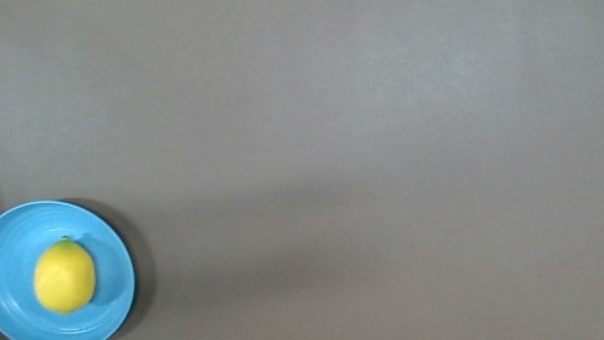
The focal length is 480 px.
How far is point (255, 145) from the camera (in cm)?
59.9
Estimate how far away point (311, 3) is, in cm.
57.6
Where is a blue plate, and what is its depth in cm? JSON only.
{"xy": [9, 248], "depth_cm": 59.6}
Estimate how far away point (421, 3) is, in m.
0.579
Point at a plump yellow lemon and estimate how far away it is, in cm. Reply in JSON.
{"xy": [65, 279], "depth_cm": 55.5}
